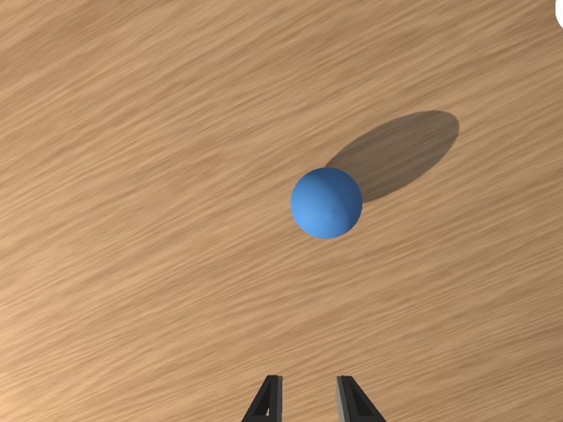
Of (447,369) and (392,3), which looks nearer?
(392,3)

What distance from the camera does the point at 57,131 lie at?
20.3cm

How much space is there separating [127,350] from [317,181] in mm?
204

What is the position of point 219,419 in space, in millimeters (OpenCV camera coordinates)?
(-53, 180, 275)

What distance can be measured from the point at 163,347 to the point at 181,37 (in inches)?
8.64

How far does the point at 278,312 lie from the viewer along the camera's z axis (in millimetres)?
242

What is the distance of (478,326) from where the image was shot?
0.804 ft

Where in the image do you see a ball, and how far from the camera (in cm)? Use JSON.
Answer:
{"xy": [326, 203], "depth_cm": 17.2}

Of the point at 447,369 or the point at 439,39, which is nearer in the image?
the point at 439,39

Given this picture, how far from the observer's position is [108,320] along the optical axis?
0.804ft

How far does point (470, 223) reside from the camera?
0.720 feet

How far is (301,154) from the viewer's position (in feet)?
0.676

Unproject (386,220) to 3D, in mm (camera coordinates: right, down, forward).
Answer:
(72, 7, 219)

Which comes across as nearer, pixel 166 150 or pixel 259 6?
pixel 259 6

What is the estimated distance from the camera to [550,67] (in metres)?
0.189

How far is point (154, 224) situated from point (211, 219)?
4.0 centimetres

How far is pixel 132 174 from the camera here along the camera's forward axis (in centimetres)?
21.1

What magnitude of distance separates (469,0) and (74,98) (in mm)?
236
